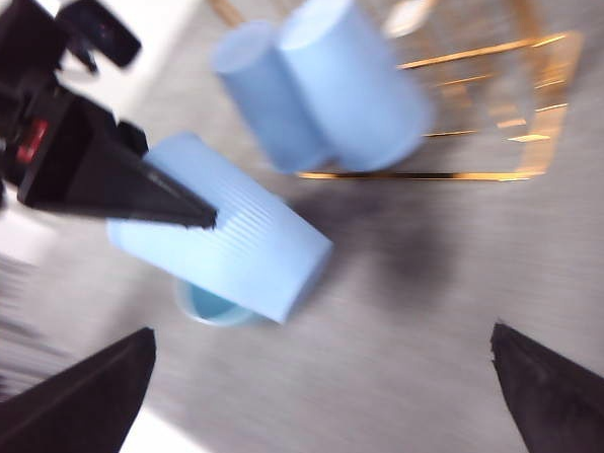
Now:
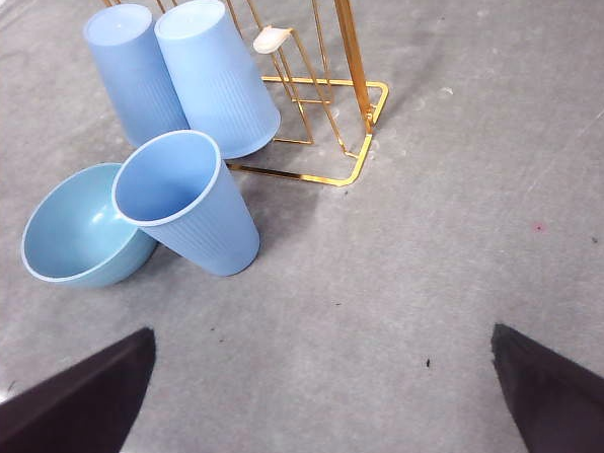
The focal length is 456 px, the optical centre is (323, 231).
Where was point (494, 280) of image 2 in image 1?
out of view
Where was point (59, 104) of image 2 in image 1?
[212, 138]
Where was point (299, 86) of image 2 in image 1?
[449, 65]
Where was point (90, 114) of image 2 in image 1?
[239, 142]
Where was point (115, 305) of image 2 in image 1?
[276, 343]
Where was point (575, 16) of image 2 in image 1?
out of view
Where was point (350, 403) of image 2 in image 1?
out of view
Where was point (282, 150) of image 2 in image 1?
[438, 146]
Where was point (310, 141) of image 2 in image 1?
[472, 129]
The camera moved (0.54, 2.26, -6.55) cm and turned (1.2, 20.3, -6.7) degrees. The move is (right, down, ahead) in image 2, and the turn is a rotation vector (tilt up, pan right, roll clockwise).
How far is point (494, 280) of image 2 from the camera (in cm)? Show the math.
Match in image 1: out of view, so can't triangulate
Estimated depth ≈ 33.1 cm
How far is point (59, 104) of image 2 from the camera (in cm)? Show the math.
Match in image 1: (212, 138)
Lens distortion: small
With the camera's turn undone = (212, 138) rotated by (-1.2, -20.3, 6.7) degrees = (31, 109)
Shift in x = 31 - 59 = -28 px
Pixels from centre = 31 - 323 = -292 px
Depth = (focal length * move right - pixels from centre * move ahead) / shift = (456 * 0.54 - (-292) * (-6.55)) / (-28) = (246.24 - 1912.6) / (-28) = -1666.36 / (-28) = 59.5 cm
